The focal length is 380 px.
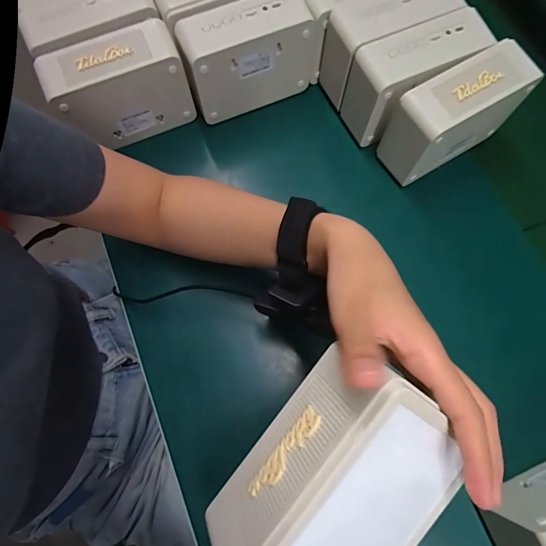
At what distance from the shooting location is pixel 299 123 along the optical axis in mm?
480

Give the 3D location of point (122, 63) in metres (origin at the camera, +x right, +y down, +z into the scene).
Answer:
(-0.148, -0.206, 0.374)

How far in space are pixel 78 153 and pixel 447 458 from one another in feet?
1.050

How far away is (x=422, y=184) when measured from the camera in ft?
1.486

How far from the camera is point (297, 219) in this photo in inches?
10.86

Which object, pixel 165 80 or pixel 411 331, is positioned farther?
pixel 165 80

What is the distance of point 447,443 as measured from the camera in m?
0.213

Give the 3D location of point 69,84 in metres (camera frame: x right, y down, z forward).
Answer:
(-0.198, -0.184, 0.371)

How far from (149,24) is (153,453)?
48.7 cm

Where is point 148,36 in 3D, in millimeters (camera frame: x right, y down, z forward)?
(-125, -238, 384)

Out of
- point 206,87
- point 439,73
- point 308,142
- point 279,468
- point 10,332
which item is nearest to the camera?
point 279,468

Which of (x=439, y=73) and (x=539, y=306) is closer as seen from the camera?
(x=439, y=73)

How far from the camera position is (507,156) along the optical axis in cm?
48.2

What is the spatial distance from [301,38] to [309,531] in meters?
0.436

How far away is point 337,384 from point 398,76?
31.0cm

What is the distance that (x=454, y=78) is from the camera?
365 mm

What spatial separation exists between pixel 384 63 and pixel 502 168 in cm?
22.2

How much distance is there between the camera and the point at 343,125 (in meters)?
0.470

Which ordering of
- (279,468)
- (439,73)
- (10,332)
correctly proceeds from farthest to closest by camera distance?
1. (439,73)
2. (10,332)
3. (279,468)

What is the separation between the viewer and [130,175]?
0.321m

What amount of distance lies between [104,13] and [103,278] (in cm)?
30.6

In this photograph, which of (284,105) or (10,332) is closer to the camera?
(10,332)

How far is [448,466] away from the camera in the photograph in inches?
8.63
